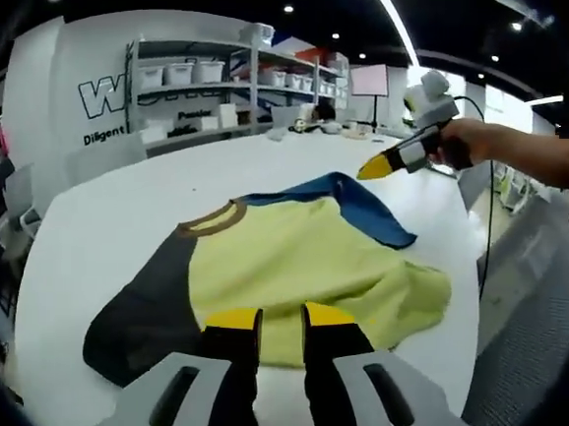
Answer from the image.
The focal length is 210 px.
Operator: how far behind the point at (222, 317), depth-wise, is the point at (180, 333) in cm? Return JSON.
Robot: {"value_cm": 5.8}
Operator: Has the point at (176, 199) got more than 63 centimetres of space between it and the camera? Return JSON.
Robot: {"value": false}
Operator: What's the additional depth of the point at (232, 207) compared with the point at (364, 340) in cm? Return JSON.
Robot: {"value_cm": 31.0}
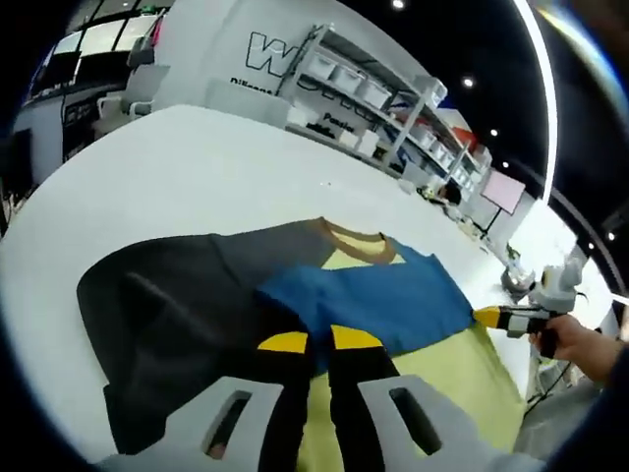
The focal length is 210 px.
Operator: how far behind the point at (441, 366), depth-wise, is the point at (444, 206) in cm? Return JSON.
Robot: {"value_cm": 115.1}
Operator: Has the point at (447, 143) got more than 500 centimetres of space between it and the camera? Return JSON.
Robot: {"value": false}
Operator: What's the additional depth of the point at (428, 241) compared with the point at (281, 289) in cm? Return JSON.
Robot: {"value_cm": 33.2}
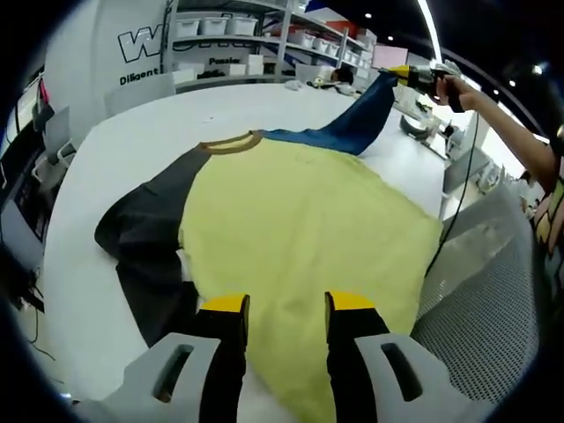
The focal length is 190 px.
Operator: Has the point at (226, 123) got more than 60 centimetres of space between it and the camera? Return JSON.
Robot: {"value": false}
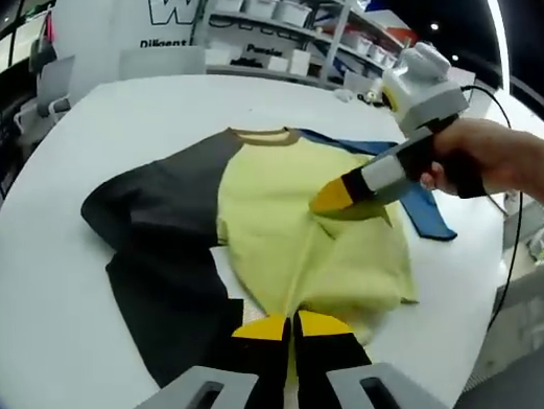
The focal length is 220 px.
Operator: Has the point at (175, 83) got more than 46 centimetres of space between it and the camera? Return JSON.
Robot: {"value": true}
